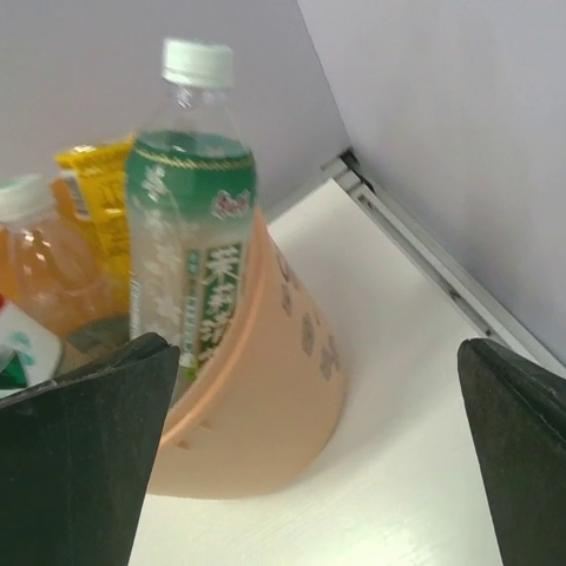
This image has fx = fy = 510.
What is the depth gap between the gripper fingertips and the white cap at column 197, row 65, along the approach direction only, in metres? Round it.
about 0.13 m
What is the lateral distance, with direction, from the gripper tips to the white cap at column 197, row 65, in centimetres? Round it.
5 cm left
